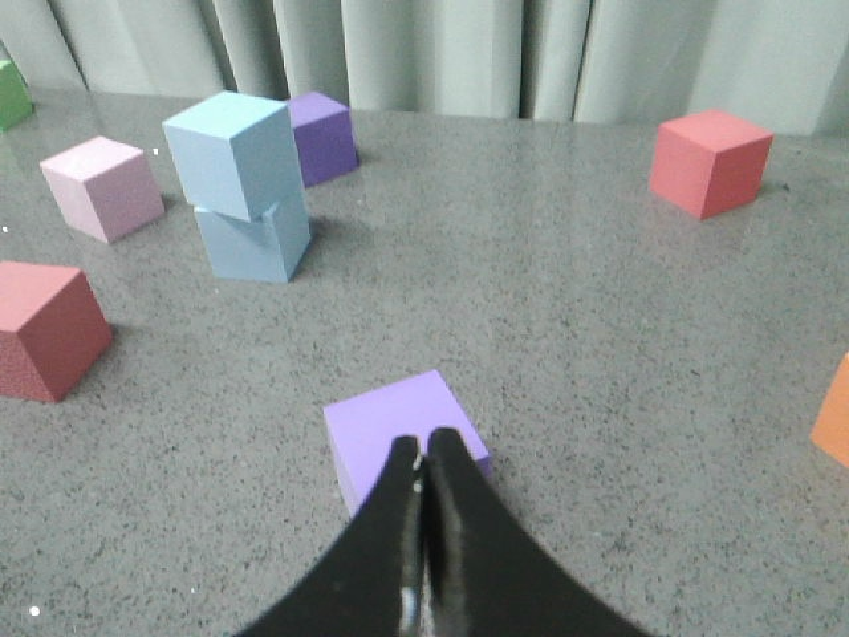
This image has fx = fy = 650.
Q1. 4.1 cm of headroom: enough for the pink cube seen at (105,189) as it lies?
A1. No.

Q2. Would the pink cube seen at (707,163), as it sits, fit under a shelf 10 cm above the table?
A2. Yes.

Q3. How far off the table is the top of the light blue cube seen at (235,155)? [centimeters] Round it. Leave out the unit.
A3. 12

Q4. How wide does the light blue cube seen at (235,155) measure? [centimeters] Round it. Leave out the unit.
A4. 8

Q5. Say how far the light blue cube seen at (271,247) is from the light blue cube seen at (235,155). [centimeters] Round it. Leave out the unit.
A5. 8

